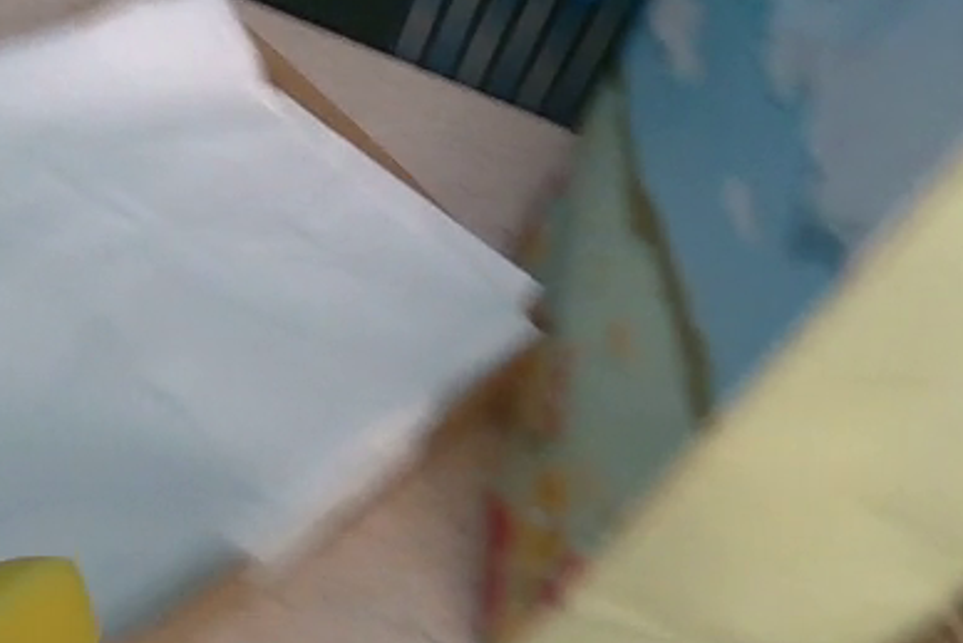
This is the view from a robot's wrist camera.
Input: Is the napkins at 83,306 sitting left or right of the fingertips? Tell me briefly.
Output: Looks like left.
Input: which way to nudge the arm for the bag at 927,306, left or right
Tell me briefly.
Output: Confirmed: right.
Input: Distance of the bag at 927,306 from the lens? Tell me briefly.
Output: Approximately 20.3 cm.
Input: From the fingertips, how far forward (along the gripper axis) is the napkins at 83,306? Tell me briefly.
Output: About 18.7 cm along the axis.
